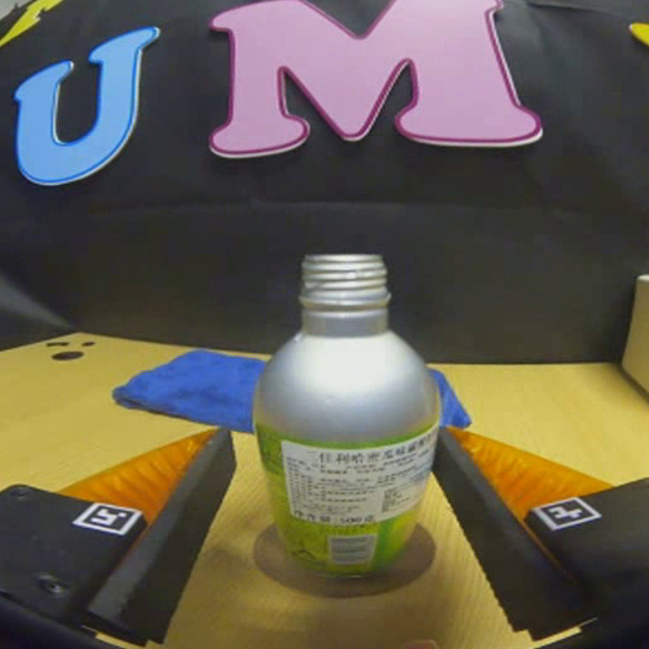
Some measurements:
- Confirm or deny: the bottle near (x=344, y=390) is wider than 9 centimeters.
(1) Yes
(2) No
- (2)
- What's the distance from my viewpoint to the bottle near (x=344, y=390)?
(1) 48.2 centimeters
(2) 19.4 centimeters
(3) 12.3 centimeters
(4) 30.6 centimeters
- (3)
